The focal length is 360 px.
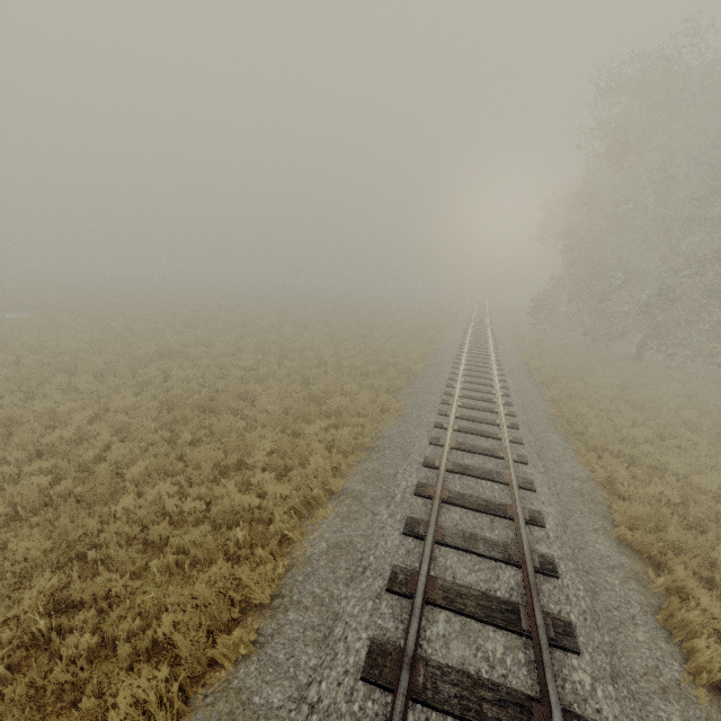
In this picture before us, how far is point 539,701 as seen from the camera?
393 cm

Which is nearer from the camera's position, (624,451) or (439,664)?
(439,664)

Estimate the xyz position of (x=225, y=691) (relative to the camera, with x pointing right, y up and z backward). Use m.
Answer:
(-1.50, -3.68, -4.01)

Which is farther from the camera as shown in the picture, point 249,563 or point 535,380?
point 535,380

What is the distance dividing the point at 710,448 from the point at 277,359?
17.2 meters

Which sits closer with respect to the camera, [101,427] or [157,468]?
[157,468]

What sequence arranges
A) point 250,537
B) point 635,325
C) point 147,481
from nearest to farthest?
point 250,537 < point 147,481 < point 635,325

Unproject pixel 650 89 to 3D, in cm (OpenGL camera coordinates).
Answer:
(1437, 1342, -1786)

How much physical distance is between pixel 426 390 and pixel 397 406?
9.84ft

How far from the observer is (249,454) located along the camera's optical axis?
9273 millimetres

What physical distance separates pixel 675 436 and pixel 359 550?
12.7m

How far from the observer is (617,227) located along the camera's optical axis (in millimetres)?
22641

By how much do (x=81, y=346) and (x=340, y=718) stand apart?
19395mm

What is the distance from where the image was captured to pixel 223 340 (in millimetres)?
20906

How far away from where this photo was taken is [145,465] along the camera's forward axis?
814 cm

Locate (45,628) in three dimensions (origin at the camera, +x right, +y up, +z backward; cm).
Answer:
(-412, -351, -472)

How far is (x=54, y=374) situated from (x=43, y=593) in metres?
11.8

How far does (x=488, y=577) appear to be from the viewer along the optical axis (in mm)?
5570

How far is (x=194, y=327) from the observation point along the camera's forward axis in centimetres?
2355

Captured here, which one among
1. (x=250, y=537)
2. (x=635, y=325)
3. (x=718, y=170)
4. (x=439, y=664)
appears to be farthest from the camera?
(x=635, y=325)

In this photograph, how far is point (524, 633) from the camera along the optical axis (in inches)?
184
